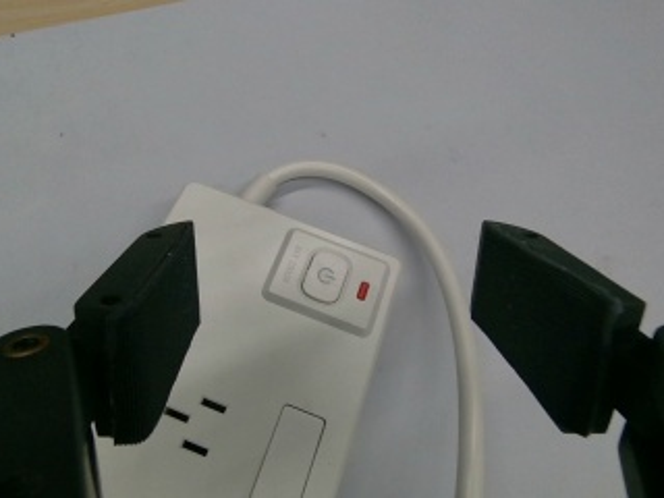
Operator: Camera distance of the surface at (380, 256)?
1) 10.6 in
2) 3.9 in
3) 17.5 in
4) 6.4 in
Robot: 4
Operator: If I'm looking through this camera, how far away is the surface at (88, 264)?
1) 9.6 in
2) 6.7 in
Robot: 2
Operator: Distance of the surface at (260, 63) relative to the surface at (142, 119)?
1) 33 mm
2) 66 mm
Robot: 2
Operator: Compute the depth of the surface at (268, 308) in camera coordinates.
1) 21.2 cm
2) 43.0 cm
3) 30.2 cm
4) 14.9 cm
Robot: 4
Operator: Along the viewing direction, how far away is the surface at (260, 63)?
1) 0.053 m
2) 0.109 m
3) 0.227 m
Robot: 3
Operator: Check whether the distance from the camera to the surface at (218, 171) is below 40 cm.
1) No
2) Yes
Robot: 2
